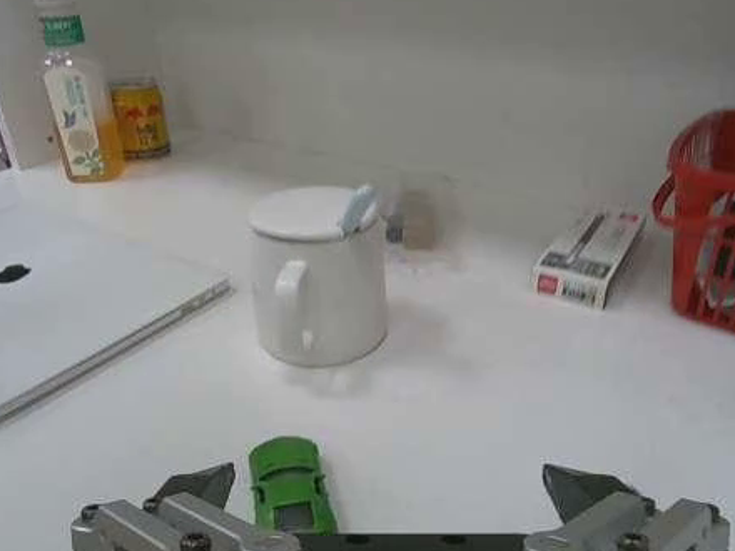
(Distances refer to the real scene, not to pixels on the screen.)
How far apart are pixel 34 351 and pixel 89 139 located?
14.52 inches

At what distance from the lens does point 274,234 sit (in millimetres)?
396

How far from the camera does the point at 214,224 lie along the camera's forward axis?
0.65 metres

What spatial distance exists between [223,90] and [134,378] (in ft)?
1.84

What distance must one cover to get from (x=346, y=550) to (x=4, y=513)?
272mm

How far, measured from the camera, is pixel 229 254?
589 mm

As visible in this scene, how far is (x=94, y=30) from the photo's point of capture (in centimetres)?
84.2

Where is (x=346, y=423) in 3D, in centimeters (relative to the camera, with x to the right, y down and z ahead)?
(-1.2, 8.8, 38.3)

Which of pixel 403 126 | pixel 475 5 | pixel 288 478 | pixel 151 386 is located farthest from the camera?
pixel 403 126

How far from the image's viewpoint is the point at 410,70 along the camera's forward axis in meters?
0.71

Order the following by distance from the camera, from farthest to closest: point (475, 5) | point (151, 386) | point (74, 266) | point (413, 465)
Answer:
point (475, 5) > point (74, 266) > point (151, 386) > point (413, 465)

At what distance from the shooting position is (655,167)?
605mm

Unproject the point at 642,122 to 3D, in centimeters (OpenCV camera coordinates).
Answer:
(24.6, -13.6, 59.7)

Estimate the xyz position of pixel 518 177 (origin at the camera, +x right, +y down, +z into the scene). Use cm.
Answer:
(15.6, -10.0, 68.9)

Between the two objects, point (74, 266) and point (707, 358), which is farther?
point (74, 266)

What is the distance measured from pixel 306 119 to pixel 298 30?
0.10 meters

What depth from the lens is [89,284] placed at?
515 mm

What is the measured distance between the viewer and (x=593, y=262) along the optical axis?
20.06 inches

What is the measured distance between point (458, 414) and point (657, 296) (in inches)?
8.60

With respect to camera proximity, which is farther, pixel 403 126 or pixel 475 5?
pixel 403 126

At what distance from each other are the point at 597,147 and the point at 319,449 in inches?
16.58

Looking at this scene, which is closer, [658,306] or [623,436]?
[623,436]

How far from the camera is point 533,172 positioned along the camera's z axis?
67.6 cm
